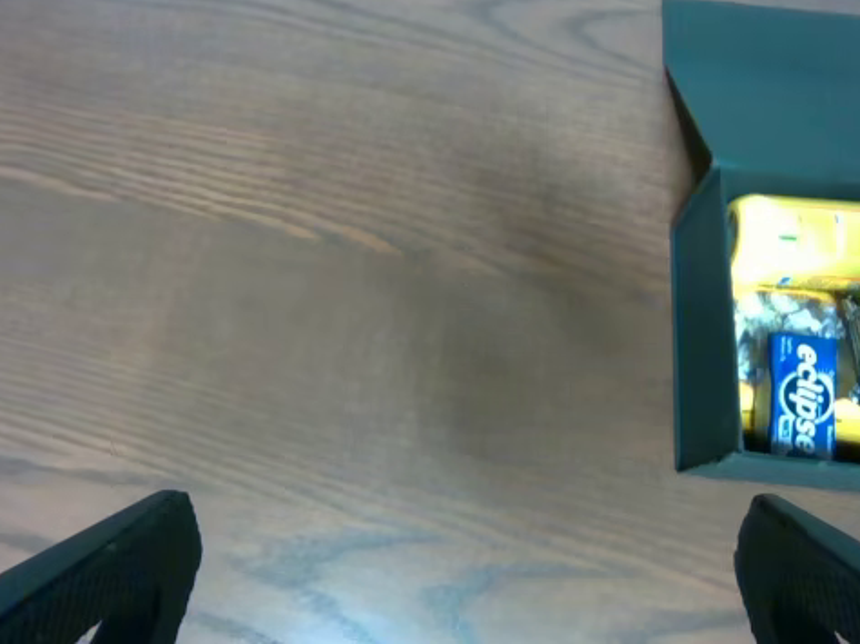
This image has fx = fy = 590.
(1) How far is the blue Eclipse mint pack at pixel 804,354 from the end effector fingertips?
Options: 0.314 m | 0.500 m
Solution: 0.314 m
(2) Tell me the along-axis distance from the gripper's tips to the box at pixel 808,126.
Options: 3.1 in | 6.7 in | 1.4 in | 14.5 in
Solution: 14.5 in
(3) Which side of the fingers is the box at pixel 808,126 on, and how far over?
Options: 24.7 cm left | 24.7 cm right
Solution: 24.7 cm right
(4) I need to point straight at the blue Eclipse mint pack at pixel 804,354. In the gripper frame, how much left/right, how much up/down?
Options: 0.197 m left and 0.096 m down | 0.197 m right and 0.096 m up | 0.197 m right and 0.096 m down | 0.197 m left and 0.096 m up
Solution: 0.197 m right and 0.096 m down
